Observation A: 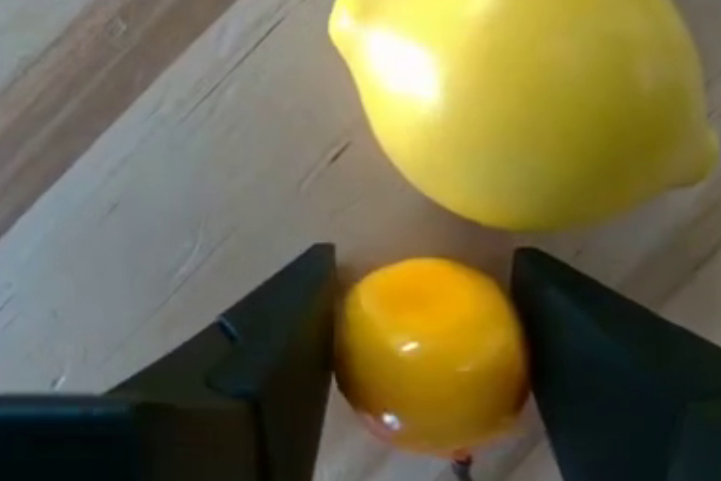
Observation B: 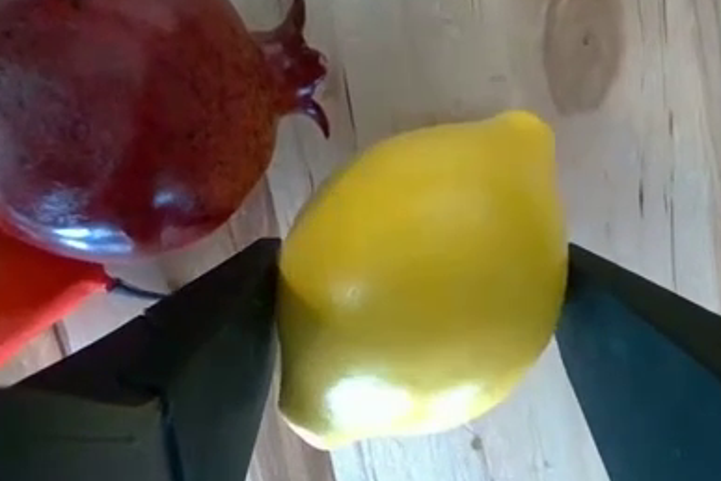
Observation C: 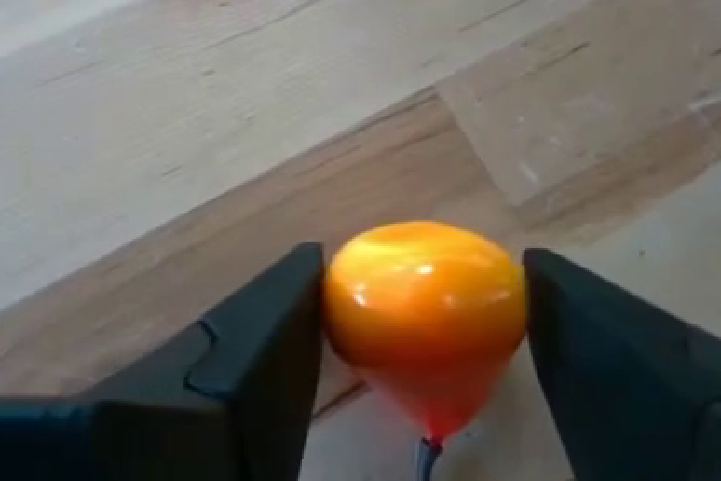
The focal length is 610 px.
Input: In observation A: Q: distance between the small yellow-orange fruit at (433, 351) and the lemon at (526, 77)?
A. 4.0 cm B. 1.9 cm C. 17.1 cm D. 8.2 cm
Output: A.
